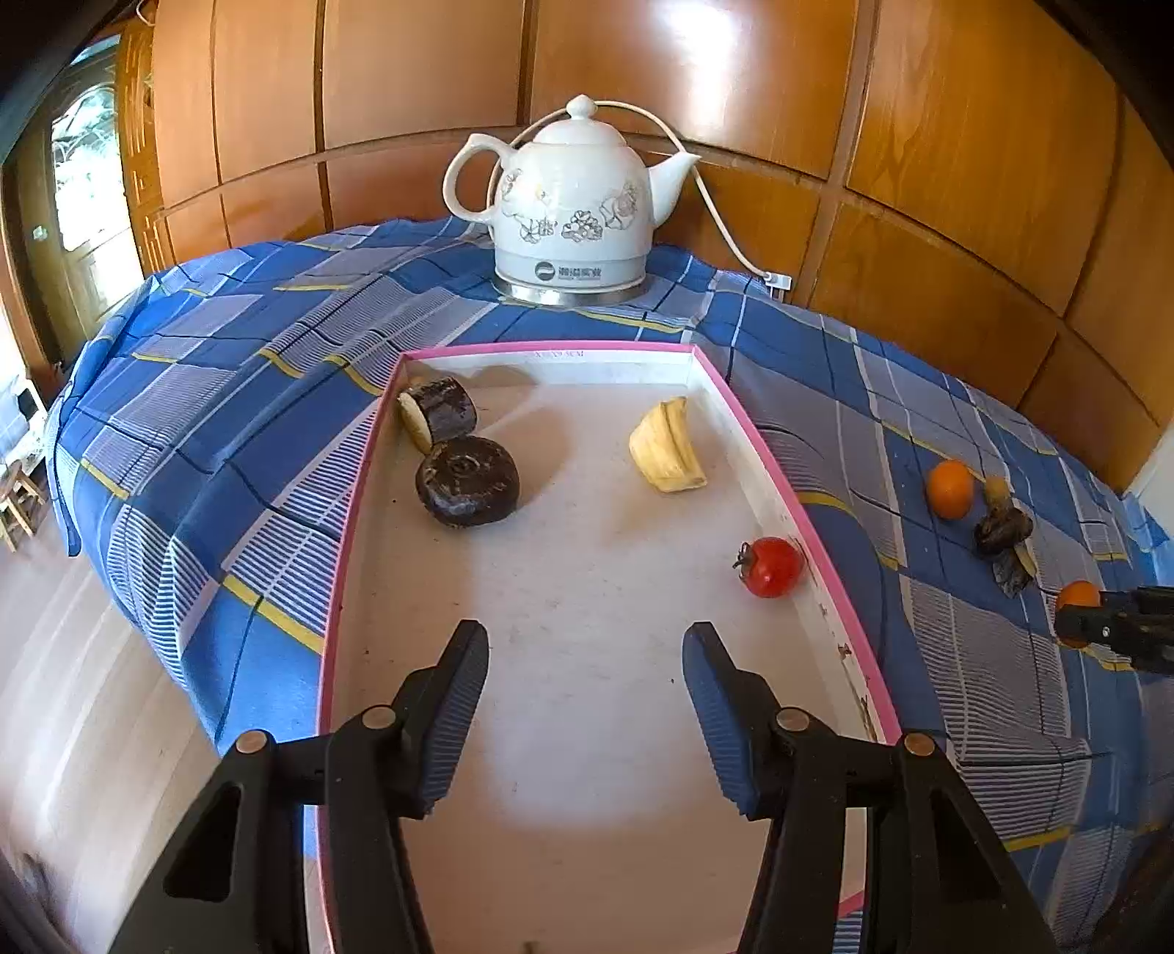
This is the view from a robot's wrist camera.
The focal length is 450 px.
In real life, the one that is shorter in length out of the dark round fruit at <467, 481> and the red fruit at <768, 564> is the red fruit.
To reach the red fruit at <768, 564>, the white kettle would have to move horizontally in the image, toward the right.
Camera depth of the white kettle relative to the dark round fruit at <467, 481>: farther.
